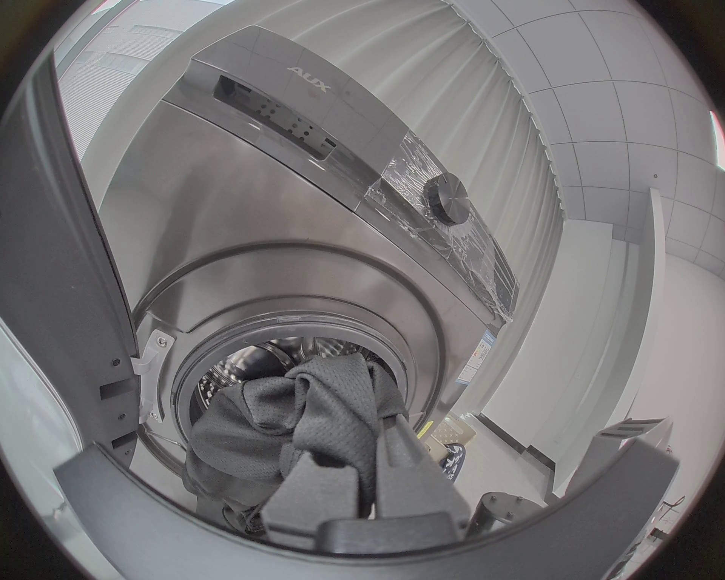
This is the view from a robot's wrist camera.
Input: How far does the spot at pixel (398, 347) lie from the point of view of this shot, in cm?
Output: 24.0
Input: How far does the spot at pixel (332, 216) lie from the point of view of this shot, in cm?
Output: 15.8
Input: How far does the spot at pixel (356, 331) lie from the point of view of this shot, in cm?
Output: 20.4
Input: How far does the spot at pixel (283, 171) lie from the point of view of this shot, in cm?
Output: 13.2
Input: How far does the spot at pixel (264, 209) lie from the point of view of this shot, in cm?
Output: 13.5
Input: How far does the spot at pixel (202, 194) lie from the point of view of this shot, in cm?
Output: 11.2
